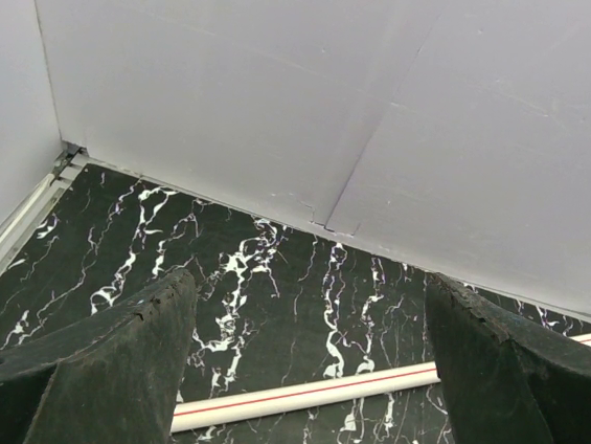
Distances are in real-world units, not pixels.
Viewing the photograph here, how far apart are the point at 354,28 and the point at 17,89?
0.39 m

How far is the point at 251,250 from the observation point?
0.61 meters

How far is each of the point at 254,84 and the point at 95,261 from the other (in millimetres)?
282

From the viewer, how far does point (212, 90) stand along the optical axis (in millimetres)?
544

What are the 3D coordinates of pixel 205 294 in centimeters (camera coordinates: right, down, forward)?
(-10.9, 8.9, 55.6)

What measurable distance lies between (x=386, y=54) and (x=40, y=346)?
1.496 ft

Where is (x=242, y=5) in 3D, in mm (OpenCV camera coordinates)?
(-54, -220, 464)

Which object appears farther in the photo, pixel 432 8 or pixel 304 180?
pixel 304 180

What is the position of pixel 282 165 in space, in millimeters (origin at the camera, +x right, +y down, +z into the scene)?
(-16, -74, 604)

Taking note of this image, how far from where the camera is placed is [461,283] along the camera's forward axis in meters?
0.69

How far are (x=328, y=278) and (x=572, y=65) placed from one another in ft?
1.23

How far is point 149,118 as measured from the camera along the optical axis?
1.944ft

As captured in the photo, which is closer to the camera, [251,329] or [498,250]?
[251,329]

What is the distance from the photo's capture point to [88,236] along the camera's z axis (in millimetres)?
567

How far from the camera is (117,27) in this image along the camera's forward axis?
51.0cm

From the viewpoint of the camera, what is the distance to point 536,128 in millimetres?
500

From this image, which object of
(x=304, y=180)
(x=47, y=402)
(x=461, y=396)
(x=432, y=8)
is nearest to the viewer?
(x=47, y=402)

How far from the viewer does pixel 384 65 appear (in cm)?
48.0

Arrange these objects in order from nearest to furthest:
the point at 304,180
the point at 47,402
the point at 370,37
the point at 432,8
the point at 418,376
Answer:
the point at 47,402 → the point at 432,8 → the point at 370,37 → the point at 418,376 → the point at 304,180

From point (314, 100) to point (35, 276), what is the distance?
375mm

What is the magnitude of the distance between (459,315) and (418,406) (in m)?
0.48

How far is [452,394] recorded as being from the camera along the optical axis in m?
0.12

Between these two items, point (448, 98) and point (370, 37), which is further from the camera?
point (448, 98)
